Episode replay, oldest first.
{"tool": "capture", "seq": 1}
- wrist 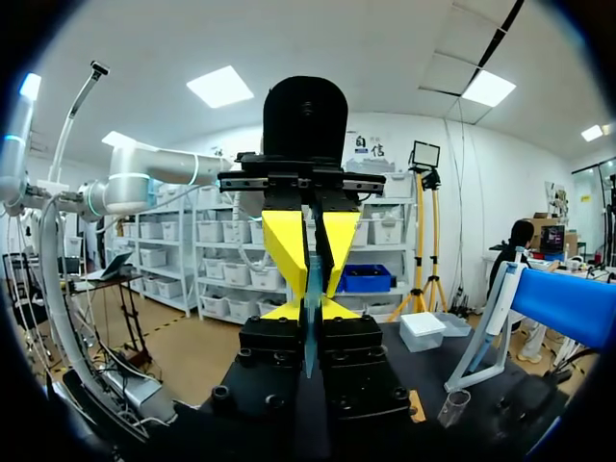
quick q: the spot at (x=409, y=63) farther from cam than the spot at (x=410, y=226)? no
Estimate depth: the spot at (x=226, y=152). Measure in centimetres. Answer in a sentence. It's about 266 cm away.
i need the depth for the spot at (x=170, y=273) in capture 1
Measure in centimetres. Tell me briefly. Looks like 215 cm.
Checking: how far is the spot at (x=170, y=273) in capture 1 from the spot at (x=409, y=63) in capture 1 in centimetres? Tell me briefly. Just about 364 cm.
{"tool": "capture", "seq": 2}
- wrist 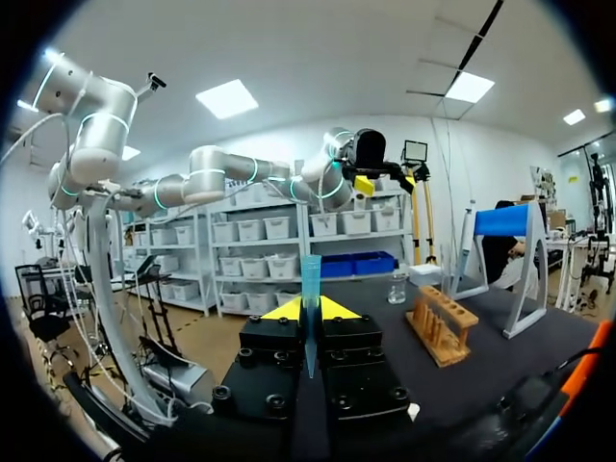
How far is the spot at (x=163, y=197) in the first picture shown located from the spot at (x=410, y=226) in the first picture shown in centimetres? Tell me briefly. Around 320 cm, point to point.
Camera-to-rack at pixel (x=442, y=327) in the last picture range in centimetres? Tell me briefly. Depth: 27 cm.
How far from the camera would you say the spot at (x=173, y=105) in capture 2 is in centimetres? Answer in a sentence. That's 175 cm.
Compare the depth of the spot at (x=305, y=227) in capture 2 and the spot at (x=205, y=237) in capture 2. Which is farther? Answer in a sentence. The spot at (x=205, y=237) in capture 2 lies farther out.
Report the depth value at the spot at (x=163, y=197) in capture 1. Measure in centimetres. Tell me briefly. Approximately 227 cm.
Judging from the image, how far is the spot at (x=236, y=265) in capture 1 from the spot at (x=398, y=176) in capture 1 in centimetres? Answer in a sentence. My estimate is 177 cm.
